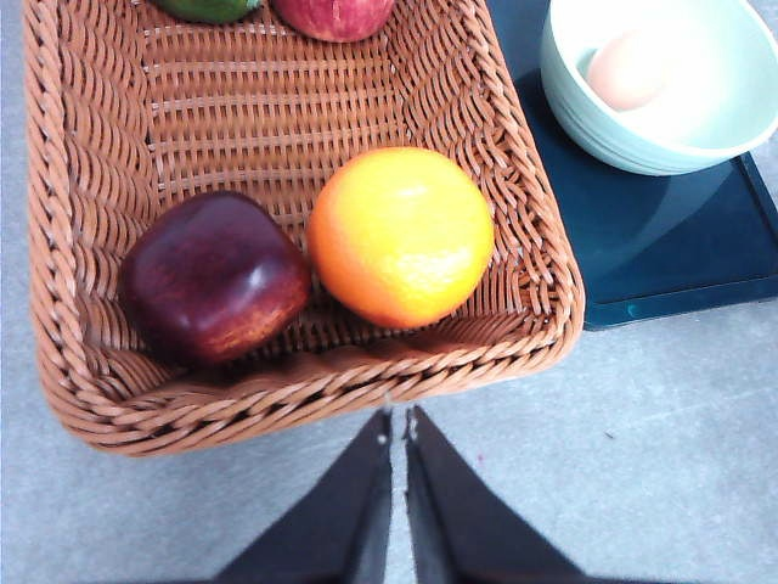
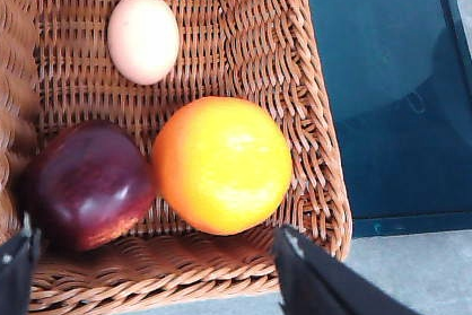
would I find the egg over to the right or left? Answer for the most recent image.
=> left
